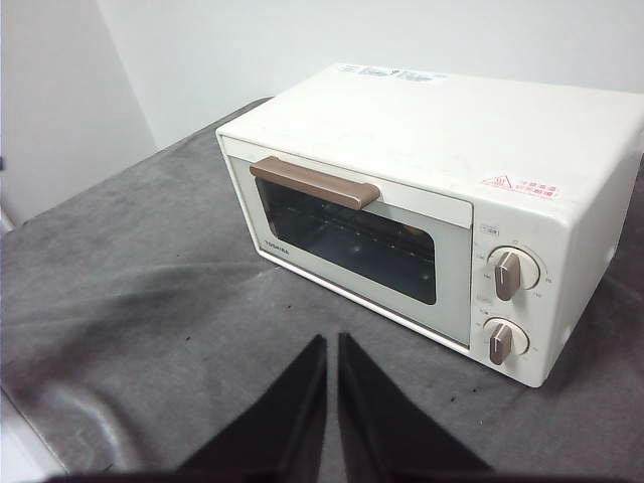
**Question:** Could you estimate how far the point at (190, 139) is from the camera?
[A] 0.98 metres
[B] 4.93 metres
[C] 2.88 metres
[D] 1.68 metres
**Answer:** [A]

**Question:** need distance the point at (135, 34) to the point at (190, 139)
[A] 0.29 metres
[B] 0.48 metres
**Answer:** [B]

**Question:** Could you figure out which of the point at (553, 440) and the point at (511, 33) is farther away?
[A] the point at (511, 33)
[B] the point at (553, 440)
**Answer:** [A]

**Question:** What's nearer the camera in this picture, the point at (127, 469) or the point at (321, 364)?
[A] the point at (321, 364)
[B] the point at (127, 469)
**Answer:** [A]

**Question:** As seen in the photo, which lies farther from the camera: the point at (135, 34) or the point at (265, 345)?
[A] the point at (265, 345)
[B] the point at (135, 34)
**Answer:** [B]

